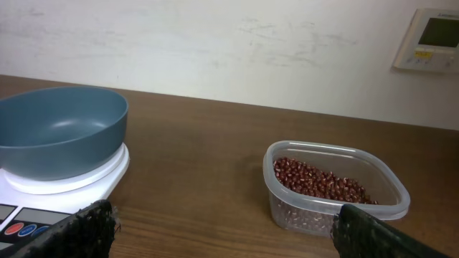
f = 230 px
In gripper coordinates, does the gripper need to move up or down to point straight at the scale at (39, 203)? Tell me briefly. You'd move down.
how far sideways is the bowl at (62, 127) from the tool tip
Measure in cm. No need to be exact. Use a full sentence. The sideways correction needed to align the end effector with the bowl at (62, 127) is 26 centimetres left.
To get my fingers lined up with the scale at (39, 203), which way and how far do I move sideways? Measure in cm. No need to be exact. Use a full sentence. Relative to the jaws, the side-to-side position of the scale at (39, 203) is 22 centimetres left.
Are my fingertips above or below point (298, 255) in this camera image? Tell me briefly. In the camera image, the fingertips are above point (298, 255).
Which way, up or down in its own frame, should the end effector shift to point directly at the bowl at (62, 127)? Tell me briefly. The gripper should go down.
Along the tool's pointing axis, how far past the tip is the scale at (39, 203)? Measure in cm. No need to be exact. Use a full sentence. The scale at (39, 203) lies ahead of the gripper tips, along the gripper axis, by 13 centimetres.
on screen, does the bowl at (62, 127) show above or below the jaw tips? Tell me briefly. In the image, the bowl at (62, 127) is above the jaw tips.
